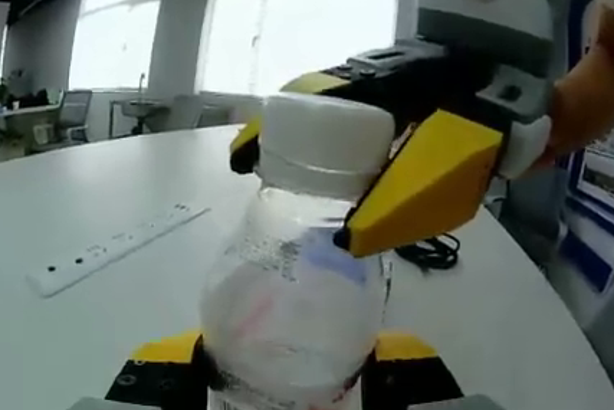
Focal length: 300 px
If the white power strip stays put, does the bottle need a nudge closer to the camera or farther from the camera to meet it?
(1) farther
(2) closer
1
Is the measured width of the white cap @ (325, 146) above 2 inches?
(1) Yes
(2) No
2
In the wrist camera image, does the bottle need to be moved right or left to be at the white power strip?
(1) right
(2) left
2
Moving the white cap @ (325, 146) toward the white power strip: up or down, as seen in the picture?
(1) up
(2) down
2
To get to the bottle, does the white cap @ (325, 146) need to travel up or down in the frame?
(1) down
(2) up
1
